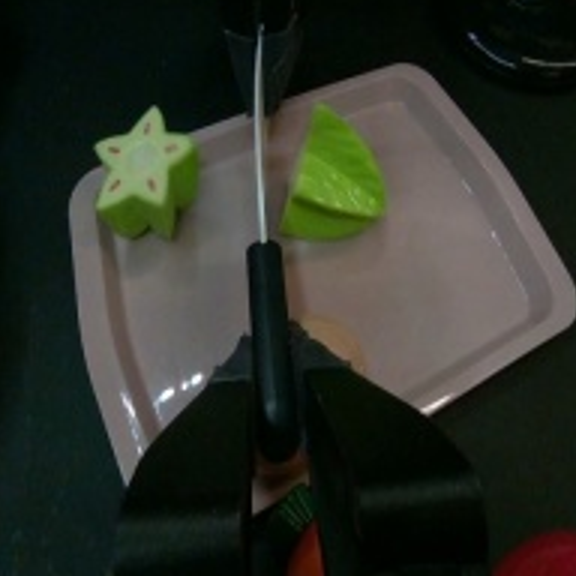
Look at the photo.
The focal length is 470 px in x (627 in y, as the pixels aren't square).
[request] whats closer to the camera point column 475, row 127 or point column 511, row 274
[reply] point column 511, row 274
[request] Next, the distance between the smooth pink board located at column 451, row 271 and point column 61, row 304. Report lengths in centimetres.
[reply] 19.2
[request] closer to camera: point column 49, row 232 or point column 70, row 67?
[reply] point column 49, row 232
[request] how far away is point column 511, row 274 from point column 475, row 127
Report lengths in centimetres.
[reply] 8.5
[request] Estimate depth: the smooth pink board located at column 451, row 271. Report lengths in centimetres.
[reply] 24.4
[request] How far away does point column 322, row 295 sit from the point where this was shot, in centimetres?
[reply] 23.0
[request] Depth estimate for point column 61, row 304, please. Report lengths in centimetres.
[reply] 21.7
